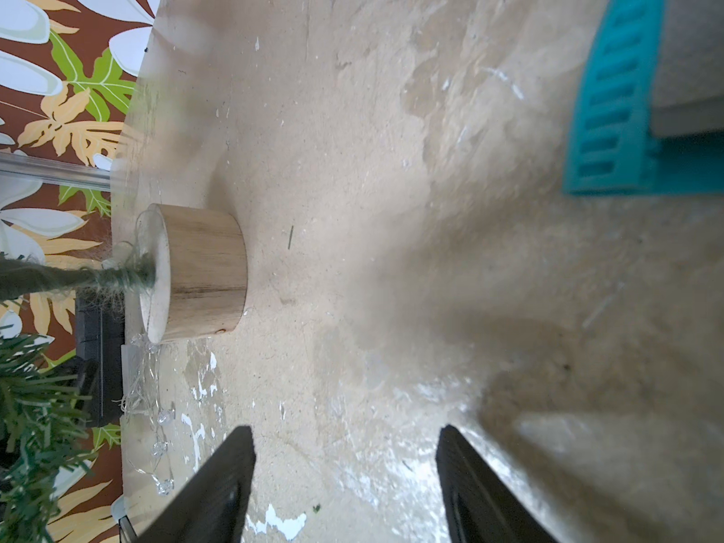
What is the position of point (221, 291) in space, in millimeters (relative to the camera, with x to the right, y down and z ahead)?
(-96, 12, 201)

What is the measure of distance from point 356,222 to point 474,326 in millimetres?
66

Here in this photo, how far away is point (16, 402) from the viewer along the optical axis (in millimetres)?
130

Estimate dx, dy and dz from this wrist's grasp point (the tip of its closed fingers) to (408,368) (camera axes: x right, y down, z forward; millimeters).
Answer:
(24, -14, 28)

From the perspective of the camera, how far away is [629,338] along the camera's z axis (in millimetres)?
80

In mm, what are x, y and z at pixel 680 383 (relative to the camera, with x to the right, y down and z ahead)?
(72, 24, 74)

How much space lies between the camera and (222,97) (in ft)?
0.795

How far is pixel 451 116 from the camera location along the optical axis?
0.110 meters

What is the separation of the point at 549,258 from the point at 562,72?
0.048 meters

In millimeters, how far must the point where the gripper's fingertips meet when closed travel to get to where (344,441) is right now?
60

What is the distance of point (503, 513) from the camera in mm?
65

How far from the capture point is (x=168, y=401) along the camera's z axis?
1.180 feet

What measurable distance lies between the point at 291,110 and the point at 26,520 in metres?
0.212

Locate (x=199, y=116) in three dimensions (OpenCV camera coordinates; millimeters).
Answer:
(-154, -136, 277)

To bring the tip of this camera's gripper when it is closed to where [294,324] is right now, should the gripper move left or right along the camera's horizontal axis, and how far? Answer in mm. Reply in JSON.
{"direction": "left", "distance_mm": 34}

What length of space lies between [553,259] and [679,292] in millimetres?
25

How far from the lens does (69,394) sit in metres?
0.143

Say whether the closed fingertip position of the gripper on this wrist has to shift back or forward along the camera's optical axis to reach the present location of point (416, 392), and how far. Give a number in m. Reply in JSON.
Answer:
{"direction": "forward", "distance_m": 0.025}

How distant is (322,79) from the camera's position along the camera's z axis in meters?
0.156

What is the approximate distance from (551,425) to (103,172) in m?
0.954

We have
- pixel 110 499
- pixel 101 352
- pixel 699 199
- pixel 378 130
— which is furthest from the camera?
pixel 110 499

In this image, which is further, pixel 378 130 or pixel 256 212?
pixel 256 212

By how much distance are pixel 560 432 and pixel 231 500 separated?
0.091 meters

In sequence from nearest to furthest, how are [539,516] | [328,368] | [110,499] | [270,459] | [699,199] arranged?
[699,199], [539,516], [328,368], [270,459], [110,499]

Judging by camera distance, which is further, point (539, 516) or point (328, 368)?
point (328, 368)

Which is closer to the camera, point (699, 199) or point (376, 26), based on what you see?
point (699, 199)

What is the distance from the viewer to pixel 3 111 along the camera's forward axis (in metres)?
0.497
